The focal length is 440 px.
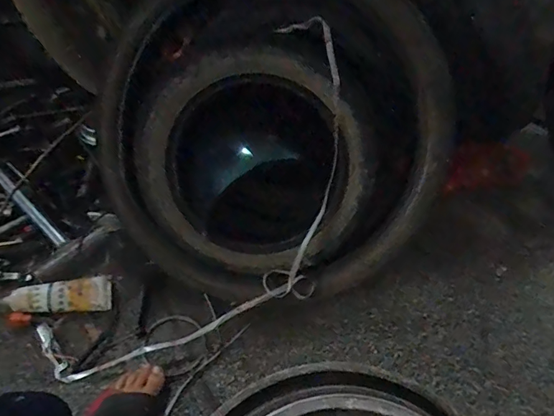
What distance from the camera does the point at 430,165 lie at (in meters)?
0.66

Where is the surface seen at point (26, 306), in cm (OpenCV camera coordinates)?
(-43.3, 17.0, 75.4)

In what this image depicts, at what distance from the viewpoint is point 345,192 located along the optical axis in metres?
0.67

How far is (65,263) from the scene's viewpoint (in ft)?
2.62

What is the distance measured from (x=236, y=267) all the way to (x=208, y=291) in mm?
68

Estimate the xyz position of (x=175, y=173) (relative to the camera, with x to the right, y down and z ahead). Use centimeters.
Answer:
(-15.8, -5.4, 68.1)

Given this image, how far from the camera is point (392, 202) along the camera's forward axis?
67.9 cm

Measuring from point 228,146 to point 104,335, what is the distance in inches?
14.77

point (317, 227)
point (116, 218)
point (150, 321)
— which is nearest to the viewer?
point (317, 227)

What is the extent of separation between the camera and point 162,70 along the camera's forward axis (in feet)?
2.63

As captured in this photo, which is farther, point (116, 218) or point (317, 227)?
point (116, 218)

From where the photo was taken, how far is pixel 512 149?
1.04m

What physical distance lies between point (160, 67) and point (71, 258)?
38.6cm

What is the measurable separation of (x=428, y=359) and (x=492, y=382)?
103 mm

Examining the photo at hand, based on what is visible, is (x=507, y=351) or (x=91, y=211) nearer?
(x=507, y=351)

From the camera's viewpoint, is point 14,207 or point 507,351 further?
point 14,207

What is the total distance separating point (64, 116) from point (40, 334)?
0.59m

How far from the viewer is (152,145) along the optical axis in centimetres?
66.1

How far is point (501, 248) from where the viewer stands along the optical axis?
88.4cm

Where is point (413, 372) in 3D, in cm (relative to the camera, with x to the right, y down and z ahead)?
(21.9, 26.4, 70.0)

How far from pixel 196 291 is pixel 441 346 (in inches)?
16.75

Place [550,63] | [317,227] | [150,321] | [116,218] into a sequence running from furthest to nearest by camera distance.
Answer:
[550,63], [116,218], [150,321], [317,227]

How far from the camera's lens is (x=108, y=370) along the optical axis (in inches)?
27.44
